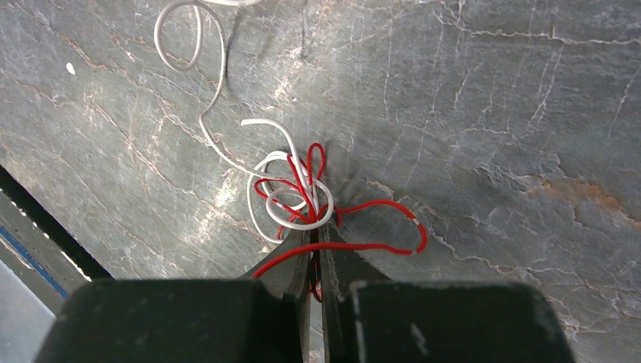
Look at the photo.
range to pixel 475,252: 12.8 cm
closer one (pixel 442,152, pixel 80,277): pixel 442,152
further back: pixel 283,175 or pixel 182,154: pixel 182,154
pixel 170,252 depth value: 21.9 cm
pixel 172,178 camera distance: 18.9 cm
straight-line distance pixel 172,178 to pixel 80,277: 19.2 cm
